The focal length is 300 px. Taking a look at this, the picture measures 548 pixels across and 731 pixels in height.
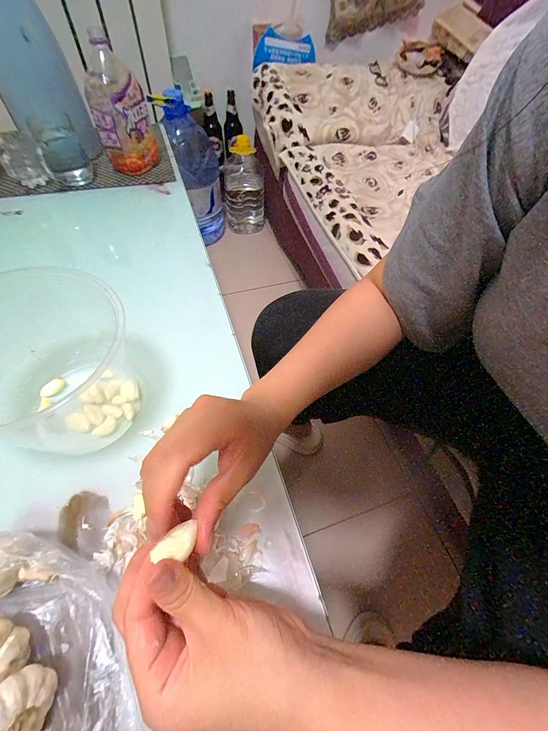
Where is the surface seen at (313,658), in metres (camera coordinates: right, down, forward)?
(0.021, 0.159, 0.162)

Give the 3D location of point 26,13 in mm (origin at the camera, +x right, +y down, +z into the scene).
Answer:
(-348, -494, 419)

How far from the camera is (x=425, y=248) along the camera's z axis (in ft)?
0.89

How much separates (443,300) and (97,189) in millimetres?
653

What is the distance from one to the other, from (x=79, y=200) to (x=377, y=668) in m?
0.79

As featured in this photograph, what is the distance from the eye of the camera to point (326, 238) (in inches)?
29.51

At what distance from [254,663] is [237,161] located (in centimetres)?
136.9

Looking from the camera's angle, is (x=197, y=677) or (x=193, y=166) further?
(x=193, y=166)

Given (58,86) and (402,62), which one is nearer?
(58,86)

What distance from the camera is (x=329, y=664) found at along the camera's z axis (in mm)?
163

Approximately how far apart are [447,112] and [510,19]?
0.721 ft

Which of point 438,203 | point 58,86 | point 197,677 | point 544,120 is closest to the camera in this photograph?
point 197,677

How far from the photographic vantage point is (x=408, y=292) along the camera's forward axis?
0.997 ft

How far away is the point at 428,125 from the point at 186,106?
795 mm

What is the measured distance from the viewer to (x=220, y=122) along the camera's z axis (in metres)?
1.18

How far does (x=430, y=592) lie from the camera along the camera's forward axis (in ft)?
2.04

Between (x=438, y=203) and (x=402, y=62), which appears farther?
(x=402, y=62)

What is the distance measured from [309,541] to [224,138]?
1435 mm

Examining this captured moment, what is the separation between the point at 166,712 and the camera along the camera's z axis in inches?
5.52

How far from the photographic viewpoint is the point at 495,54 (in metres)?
0.87

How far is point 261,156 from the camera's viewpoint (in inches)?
44.59

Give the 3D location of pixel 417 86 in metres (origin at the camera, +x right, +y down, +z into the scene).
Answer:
(0.488, -0.945, 1.012)

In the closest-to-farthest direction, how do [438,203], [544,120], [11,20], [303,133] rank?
[544,120] < [438,203] < [11,20] < [303,133]
